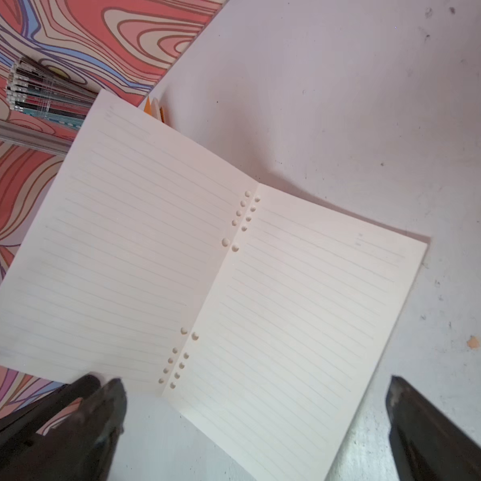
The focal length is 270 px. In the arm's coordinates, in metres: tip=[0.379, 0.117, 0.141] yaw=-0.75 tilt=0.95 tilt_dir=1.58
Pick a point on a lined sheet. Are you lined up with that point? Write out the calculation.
Lined sheet: at (301, 309)
Spot straight below the gripper: (388, 344)
Offset right in the image: about -0.072 m
Offset up in the image: about 0.019 m
Image right, in the arm's axes = (cos(yaw), sin(yaw)) = (cos(-0.75), sin(-0.75)) = (0.732, -0.682)
Image up, in the arm's axes = (-sin(yaw), cos(yaw)) = (0.682, 0.732)
Move = offset right * image right + offset up * image up = -0.072 * (0.732, -0.682) + 0.019 * (0.682, 0.732) = (-0.040, 0.063) m
Goal = tip + move = (0.379, 0.117) + (-0.040, 0.063) = (0.339, 0.180) m
Distance to move = sqrt((-0.040)^2 + 0.063^2) = 0.075 m
Lined up (within 0.02 m)? 0.075 >= 0.02, so no
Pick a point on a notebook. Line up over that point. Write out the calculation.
Notebook: at (183, 281)
Spot straight below the gripper: (388, 344)
Offset right in the image: about -0.173 m
Offset up in the image: about 0.041 m
Image right, in the arm's axes = (cos(yaw), sin(yaw)) = (cos(-0.75), sin(-0.75)) = (0.732, -0.682)
Image up, in the arm's axes = (-sin(yaw), cos(yaw)) = (0.682, 0.732)
Move = offset right * image right + offset up * image up = -0.173 * (0.732, -0.682) + 0.041 * (0.682, 0.732) = (-0.099, 0.148) m
Goal = tip + move = (0.379, 0.117) + (-0.099, 0.148) = (0.280, 0.265) m
Distance to move = sqrt((-0.099)^2 + 0.148^2) = 0.178 m
Lined up already (within 0.02 m)? 0.178 >= 0.02, so no
